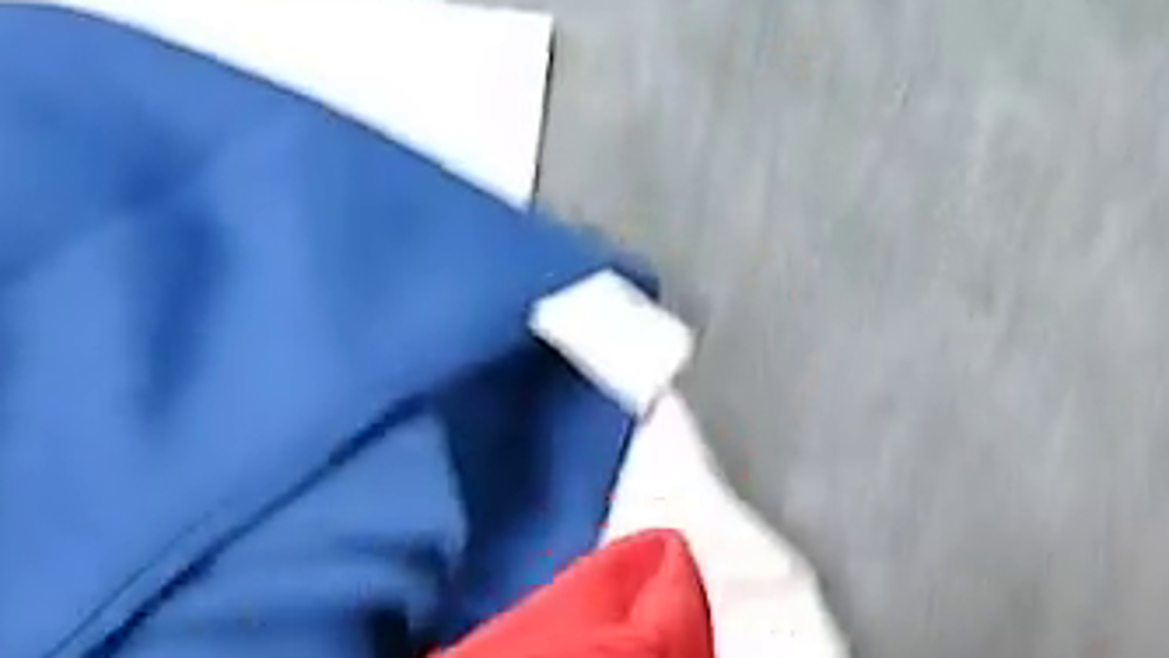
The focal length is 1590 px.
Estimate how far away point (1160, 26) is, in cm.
29.0
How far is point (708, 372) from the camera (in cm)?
26.0
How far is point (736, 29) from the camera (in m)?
0.28
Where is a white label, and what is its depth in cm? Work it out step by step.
Position in the image: (600, 323)
Edge pixels: (581, 374), (643, 293)
Span in pixels = sqrt((643 - 581)^2 + (374 - 293)^2) = 102 px
Physical span: about 1.5 cm
Depth = focal length * physical span / span in pixels = 1590 * 1.5 / 102 = 23.4 cm
